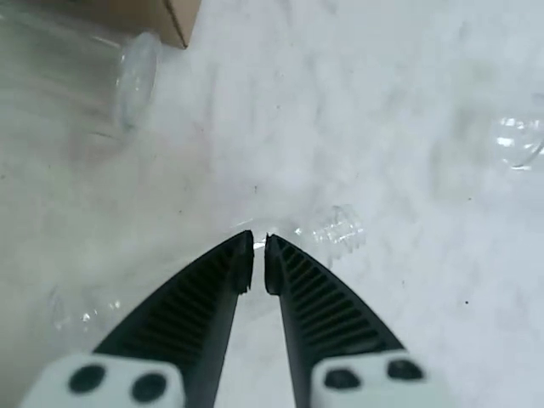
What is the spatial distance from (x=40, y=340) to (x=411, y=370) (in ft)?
0.49

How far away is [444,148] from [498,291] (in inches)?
2.75

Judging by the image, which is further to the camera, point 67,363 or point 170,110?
point 170,110

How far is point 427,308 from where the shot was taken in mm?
173

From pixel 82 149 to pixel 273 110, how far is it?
0.264ft

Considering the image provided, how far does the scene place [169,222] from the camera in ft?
0.53

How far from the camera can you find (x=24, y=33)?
15.5 centimetres

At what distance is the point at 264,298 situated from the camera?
0.545 ft

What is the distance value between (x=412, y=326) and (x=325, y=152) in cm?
8.7

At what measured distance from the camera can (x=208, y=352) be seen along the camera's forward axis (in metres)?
0.09

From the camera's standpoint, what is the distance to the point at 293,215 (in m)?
0.17

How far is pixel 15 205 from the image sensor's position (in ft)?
0.52

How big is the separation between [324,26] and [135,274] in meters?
0.13

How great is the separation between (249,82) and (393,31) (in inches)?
2.66

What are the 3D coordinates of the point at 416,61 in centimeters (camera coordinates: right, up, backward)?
(6.0, 6.3, -17.0)

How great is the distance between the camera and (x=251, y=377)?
0.17 meters

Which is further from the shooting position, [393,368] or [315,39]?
[315,39]

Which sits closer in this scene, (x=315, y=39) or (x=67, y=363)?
(x=67, y=363)

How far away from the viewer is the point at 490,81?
0.17 m

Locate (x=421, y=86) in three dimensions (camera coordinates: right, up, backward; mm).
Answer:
(62, 52, -170)

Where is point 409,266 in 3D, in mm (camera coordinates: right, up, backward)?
(58, -28, -171)
